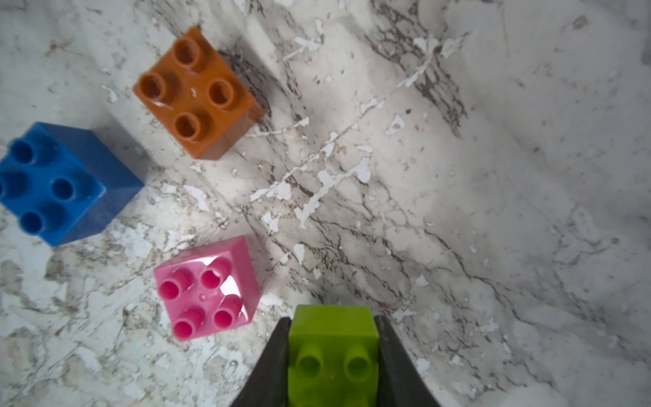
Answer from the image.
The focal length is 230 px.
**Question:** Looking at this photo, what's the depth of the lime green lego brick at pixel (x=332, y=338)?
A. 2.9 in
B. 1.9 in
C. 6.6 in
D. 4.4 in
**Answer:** A. 2.9 in

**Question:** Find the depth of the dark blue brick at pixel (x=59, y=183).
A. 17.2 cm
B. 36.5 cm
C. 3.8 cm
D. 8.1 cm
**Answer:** D. 8.1 cm

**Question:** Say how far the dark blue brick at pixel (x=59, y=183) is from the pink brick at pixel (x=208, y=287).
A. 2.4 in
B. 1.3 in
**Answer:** A. 2.4 in

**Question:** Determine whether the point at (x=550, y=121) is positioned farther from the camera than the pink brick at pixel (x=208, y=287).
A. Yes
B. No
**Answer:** A. Yes

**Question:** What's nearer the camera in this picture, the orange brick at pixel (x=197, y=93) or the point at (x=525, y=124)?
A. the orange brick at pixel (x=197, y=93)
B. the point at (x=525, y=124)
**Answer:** A. the orange brick at pixel (x=197, y=93)

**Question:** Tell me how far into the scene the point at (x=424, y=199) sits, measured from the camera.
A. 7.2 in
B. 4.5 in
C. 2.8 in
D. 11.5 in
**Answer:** B. 4.5 in

